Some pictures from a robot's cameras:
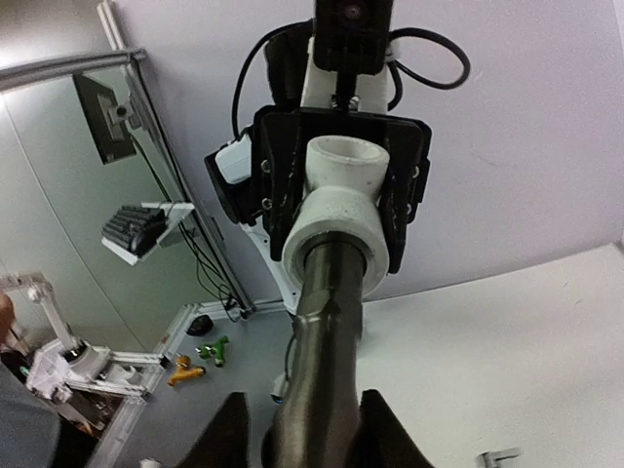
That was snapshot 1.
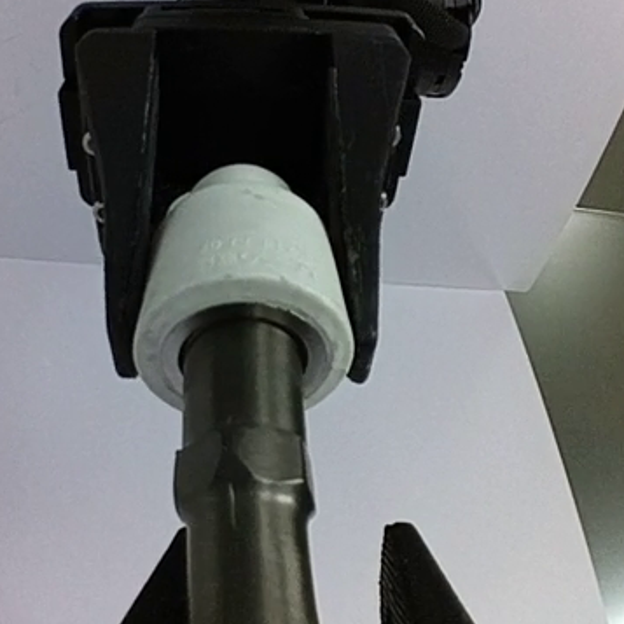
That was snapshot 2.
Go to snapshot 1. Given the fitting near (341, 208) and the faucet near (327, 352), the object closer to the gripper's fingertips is the faucet.
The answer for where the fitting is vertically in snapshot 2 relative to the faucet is up.
